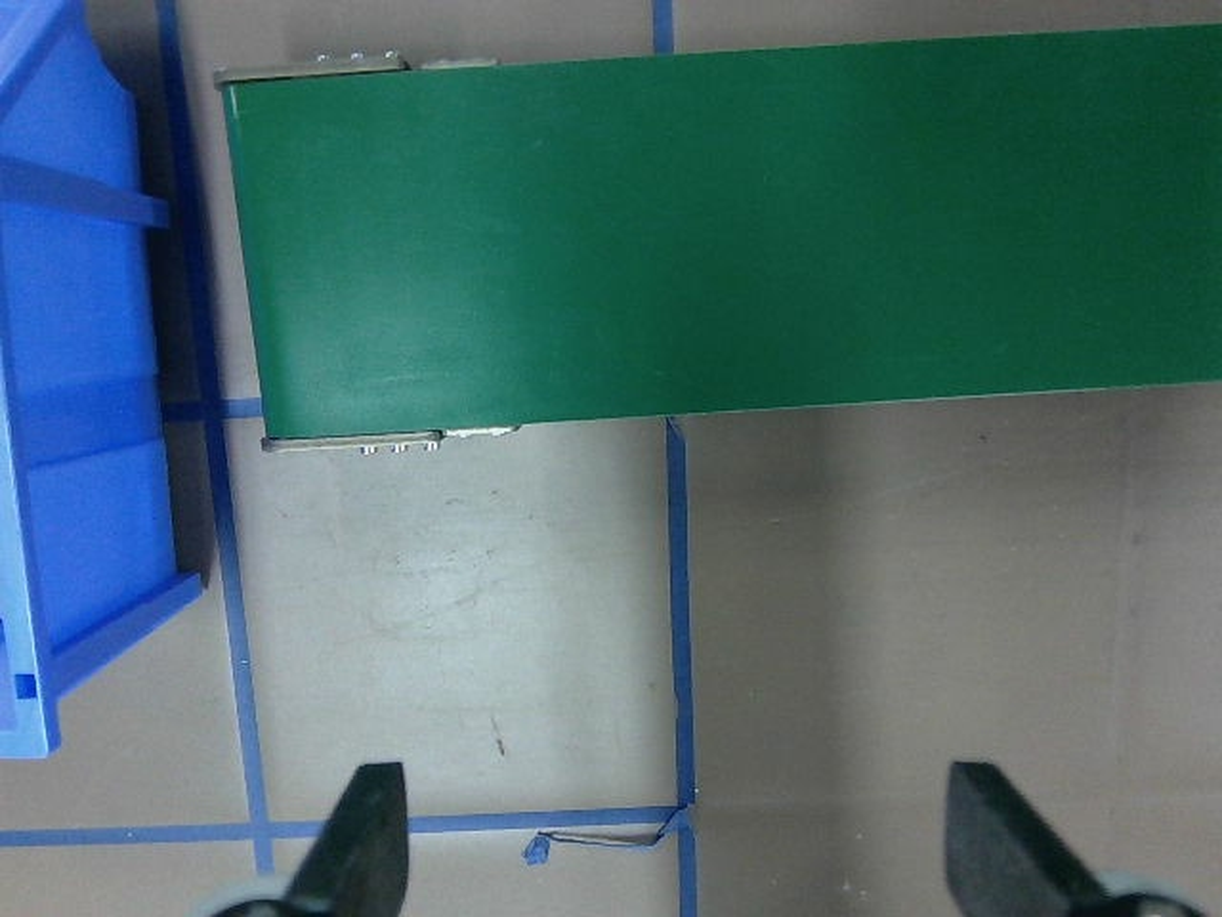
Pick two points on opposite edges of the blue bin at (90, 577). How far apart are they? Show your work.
Physical size ≈ 26.8 cm
Opposite edges: (100, 60), (100, 667)
Apparent size = 667 - 60 = 607 px
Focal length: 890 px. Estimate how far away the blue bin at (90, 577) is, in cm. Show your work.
Depth = focal length · physical size / apparent size = 890 · 26.8 / 607 = 39.3 cm
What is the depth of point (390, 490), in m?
0.468
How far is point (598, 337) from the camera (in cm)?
38.6
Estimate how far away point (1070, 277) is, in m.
0.383
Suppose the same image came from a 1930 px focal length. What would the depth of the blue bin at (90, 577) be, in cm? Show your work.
Depth = focal length · physical size / apparent size = 1930 · 26.8 / 607 = 85.2 cm
